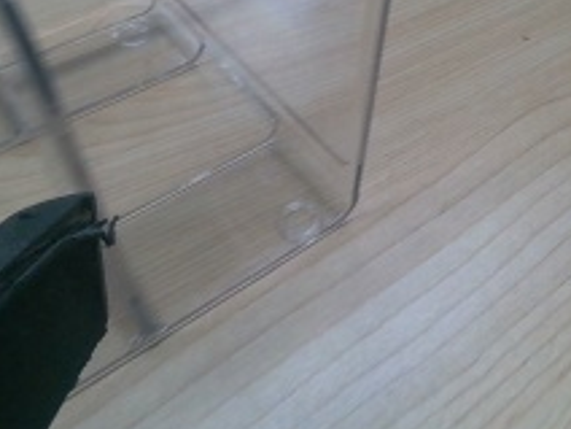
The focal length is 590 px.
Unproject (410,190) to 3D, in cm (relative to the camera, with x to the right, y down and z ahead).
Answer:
(4.7, -0.9, 21.5)

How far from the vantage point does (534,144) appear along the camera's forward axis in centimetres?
22.8

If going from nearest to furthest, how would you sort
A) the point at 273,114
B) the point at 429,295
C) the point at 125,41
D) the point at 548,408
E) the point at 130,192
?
the point at 548,408 < the point at 429,295 < the point at 130,192 < the point at 273,114 < the point at 125,41

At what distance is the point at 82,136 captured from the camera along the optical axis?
0.227m

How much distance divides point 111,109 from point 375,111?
0.107 m

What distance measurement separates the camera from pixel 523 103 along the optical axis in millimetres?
241

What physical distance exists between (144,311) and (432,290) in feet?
0.303

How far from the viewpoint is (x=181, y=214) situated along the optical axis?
207mm

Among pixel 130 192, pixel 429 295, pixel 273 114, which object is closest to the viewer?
pixel 429 295

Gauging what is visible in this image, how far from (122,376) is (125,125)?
0.328ft

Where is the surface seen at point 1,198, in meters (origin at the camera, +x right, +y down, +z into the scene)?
(-0.100, -0.006, 0.211)

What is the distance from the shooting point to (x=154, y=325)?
0.600 feet

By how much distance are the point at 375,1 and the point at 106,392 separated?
130 millimetres

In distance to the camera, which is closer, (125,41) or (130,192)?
(130,192)

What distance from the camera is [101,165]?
0.219 m

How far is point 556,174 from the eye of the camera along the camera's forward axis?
22.0cm

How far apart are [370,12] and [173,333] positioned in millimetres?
111

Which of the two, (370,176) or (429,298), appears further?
(370,176)

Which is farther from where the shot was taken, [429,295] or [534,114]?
[534,114]

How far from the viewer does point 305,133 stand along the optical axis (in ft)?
0.695

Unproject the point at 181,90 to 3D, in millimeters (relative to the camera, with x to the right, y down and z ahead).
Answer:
(-43, -52, 242)

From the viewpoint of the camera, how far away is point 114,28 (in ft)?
0.864

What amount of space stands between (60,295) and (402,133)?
6.90 inches
